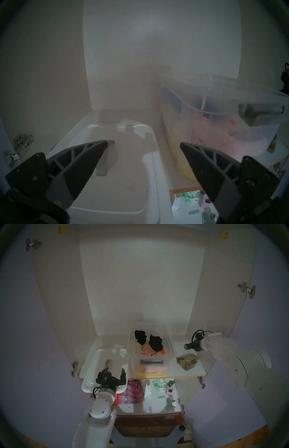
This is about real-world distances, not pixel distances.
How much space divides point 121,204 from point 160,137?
0.836 feet

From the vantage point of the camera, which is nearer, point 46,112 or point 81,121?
point 46,112

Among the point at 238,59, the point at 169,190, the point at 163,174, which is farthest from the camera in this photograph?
the point at 238,59

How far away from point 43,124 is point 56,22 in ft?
1.195

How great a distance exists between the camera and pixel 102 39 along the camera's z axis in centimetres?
53.6

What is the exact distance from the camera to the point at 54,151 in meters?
0.321

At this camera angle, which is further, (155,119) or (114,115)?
(114,115)

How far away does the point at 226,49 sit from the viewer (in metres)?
0.583

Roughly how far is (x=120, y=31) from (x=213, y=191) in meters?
0.682

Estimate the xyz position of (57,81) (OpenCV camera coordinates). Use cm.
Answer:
(-31.7, -11.1, 36.0)

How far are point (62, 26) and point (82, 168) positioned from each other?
1.750ft

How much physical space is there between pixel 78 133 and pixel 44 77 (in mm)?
238

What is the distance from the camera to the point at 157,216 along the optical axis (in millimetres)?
166

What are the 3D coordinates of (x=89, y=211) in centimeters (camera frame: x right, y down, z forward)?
(-10.4, 18.8, 16.7)

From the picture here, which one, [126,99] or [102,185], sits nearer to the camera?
[102,185]

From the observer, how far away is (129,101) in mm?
675

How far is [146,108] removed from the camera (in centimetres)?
69.7

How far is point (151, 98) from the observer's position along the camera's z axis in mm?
674

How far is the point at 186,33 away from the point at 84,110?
698 millimetres

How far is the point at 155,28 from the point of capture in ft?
1.740

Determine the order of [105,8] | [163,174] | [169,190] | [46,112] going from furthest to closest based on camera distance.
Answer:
[105,8] > [46,112] > [163,174] > [169,190]

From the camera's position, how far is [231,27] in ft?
1.717

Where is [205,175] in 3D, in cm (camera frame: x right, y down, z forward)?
(4.3, 4.5, 6.9)
